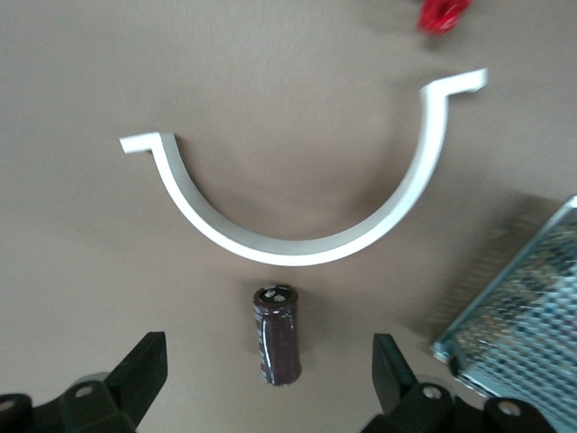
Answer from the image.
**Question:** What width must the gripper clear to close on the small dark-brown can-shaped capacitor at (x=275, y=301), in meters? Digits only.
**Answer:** 0.025

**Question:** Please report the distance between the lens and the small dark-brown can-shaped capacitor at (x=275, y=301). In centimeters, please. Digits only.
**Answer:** 22.8

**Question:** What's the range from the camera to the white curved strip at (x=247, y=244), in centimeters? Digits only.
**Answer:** 21.0

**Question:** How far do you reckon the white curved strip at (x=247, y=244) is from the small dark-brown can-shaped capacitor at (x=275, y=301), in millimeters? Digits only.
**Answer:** 46

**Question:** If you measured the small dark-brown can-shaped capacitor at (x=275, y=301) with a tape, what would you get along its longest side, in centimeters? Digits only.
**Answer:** 6.6

